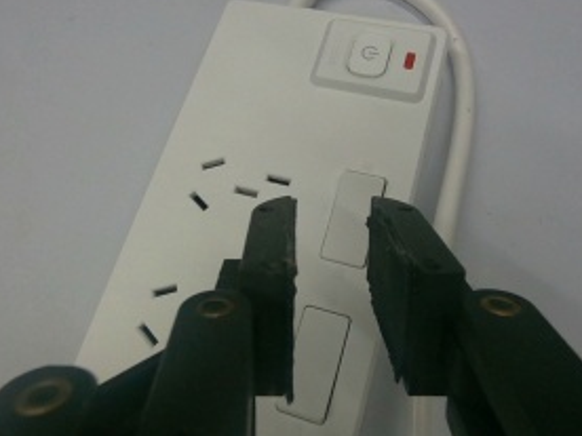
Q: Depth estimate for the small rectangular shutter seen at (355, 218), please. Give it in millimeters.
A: 137 millimeters.
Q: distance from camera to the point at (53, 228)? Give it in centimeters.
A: 18.1 centimeters.
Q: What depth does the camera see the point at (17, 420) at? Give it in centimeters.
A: 5.4 centimeters.
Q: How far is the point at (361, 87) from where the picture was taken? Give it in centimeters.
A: 15.1 centimeters.
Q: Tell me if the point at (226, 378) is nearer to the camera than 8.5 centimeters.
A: Yes.
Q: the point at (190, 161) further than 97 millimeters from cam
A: Yes.
